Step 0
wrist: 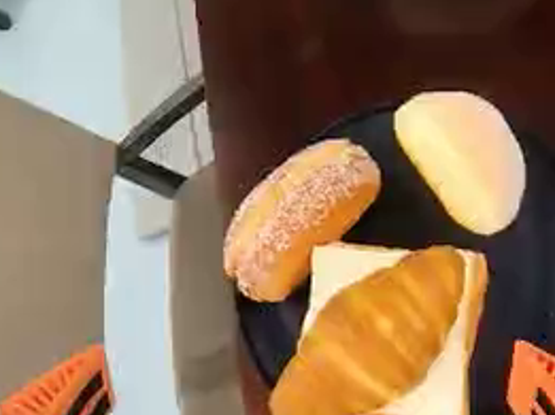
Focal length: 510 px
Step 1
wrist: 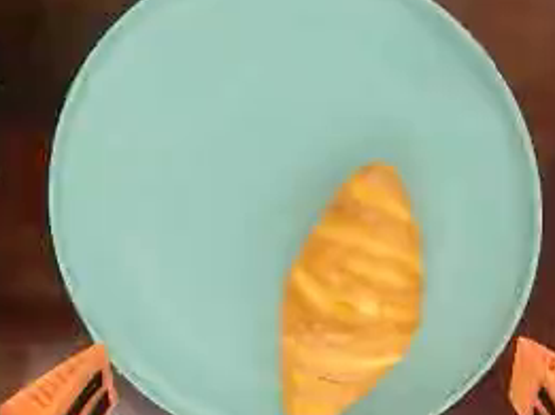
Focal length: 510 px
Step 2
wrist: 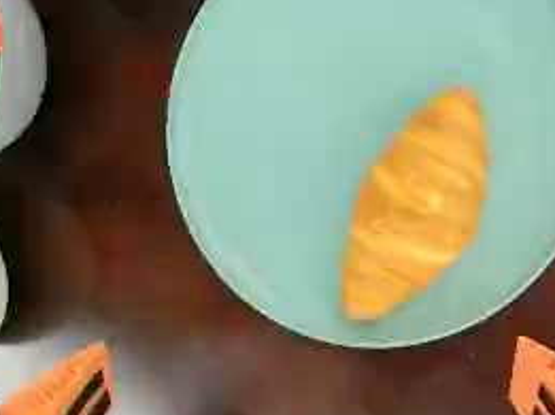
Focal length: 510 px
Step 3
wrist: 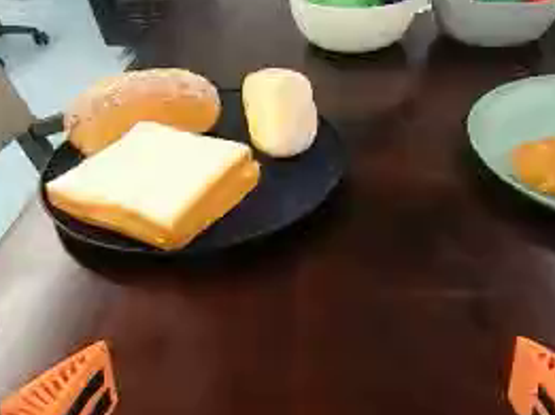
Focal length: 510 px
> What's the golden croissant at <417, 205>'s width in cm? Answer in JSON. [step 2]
{"estimate_cm": 6.6}
